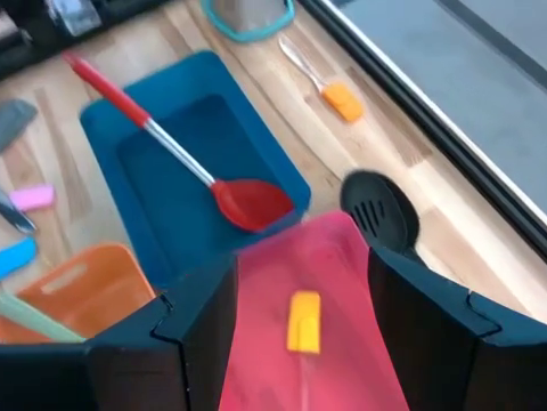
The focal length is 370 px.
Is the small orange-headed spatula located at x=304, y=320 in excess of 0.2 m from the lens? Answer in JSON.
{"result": true}
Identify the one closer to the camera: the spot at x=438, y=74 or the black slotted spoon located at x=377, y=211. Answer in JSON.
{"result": "black slotted spoon located at x=377, y=211"}
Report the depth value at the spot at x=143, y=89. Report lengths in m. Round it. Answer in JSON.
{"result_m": 0.47}
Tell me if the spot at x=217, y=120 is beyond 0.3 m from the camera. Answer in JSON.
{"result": true}
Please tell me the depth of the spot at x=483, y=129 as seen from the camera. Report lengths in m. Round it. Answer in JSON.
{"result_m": 1.43}
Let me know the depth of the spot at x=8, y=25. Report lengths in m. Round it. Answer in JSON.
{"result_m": 0.60}
